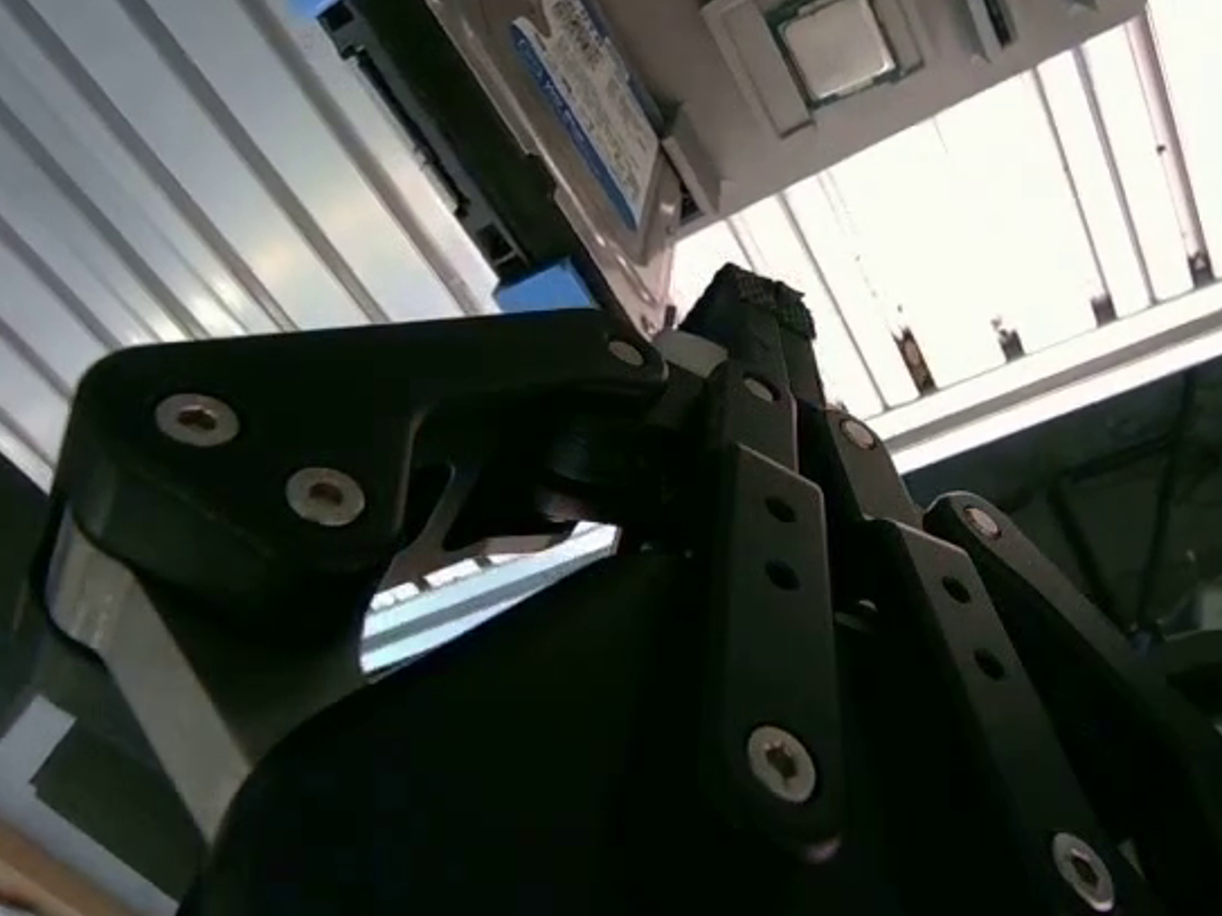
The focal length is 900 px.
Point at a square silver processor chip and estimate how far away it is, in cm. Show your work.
Pixel: (836, 41)
Edges: (817, 1), (858, 89)
Span in pixels = sqrt((858 - 817)**2 + (89 - 1)**2) = 97 px
True span ~ 3.3 cm
Distance = focal length * true span / span in pixels = 900 * 3.3 / 97 = 30.6 cm
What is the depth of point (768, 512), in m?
0.096
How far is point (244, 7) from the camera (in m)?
0.324
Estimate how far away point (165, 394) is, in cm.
7.6
